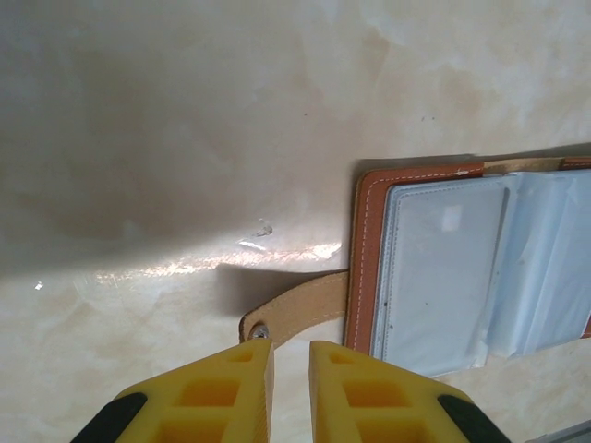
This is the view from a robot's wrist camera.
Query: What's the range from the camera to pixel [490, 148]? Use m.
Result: approx. 0.151 metres
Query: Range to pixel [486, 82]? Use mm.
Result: approx. 139 millimetres
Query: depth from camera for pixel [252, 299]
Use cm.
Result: approx. 13.8 centimetres
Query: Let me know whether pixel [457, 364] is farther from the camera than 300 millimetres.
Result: no
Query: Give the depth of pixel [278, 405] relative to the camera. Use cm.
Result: approx. 16.4 centimetres
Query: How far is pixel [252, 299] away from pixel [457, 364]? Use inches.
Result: approx. 4.3 inches
